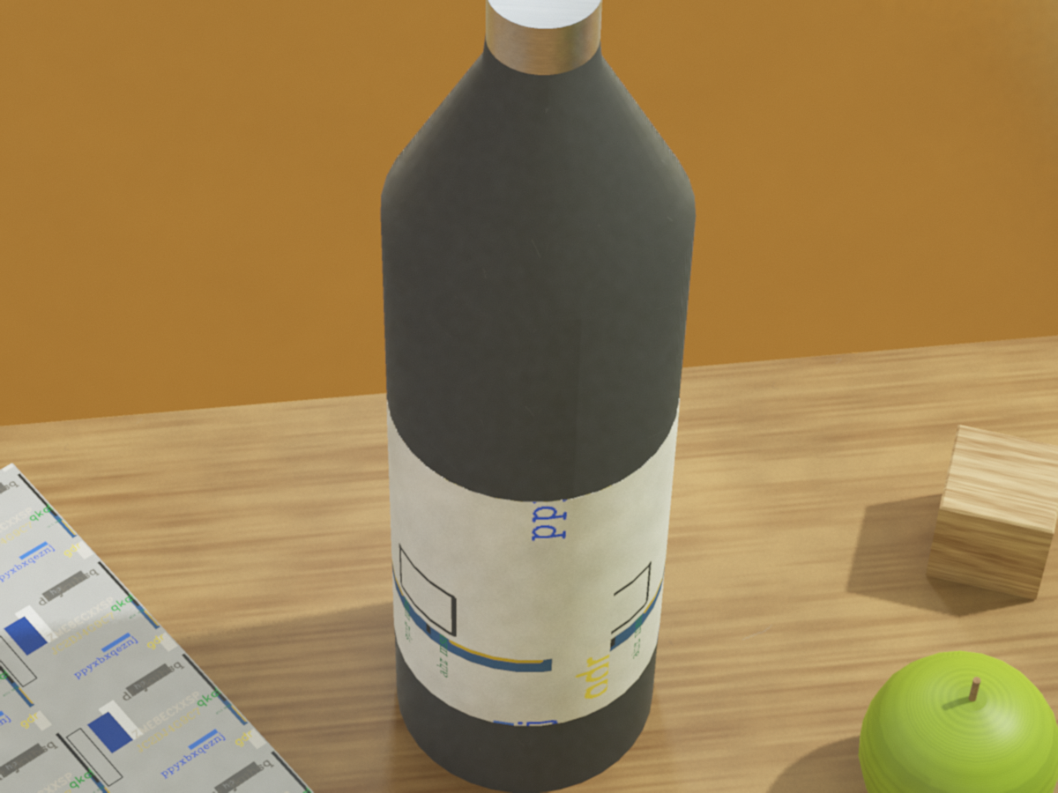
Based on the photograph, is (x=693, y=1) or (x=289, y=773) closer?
(x=289, y=773)

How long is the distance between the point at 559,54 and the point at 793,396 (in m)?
0.349

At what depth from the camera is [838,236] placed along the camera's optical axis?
1.427 meters

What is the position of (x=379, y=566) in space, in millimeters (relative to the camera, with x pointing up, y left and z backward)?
(-61, 53, -970)

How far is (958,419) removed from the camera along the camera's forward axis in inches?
40.13

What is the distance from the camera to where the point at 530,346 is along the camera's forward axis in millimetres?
741

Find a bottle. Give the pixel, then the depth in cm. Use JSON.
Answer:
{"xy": [532, 404], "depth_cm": 75.9}

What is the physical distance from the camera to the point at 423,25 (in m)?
1.281

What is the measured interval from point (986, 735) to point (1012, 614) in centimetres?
11.1

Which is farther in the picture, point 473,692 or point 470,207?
point 473,692

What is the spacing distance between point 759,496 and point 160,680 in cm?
22.9

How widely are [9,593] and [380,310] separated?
510mm

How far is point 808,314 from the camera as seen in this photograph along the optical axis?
147.1 centimetres

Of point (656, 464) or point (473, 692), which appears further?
point (473, 692)

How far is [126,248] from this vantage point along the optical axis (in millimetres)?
1367

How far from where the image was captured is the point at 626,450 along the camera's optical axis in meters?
0.788

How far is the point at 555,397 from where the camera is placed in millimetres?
757

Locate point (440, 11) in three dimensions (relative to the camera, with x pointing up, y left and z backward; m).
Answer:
(0.180, 0.041, -1.276)
